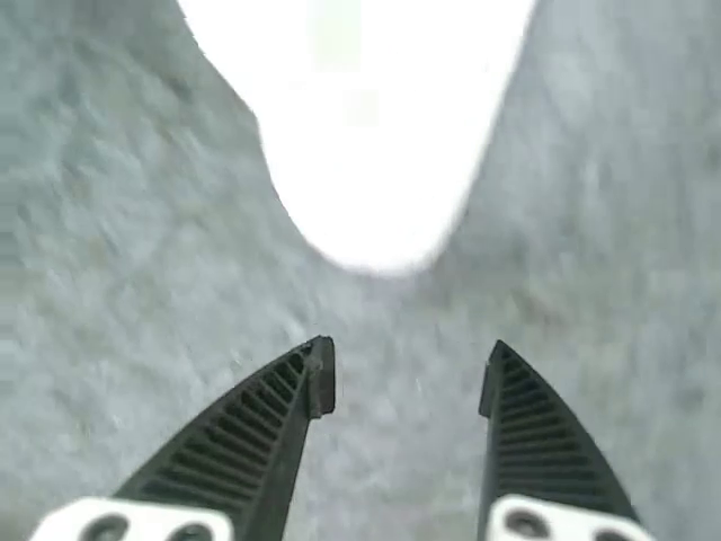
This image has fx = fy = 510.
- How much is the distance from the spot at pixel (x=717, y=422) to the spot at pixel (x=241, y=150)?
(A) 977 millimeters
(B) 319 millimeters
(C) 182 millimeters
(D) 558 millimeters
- C
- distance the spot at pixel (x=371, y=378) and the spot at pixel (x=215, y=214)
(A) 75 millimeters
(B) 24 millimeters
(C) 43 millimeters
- A
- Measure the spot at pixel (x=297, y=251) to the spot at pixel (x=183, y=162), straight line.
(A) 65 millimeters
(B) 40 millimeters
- B
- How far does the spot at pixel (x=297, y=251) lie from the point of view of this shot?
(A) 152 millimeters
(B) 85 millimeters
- A
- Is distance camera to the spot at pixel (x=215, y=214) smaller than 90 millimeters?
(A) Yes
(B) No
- B
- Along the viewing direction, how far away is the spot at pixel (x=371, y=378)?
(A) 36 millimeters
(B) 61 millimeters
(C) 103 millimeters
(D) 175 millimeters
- D
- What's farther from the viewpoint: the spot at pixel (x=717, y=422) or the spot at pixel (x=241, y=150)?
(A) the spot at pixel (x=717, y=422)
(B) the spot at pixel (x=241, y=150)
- A
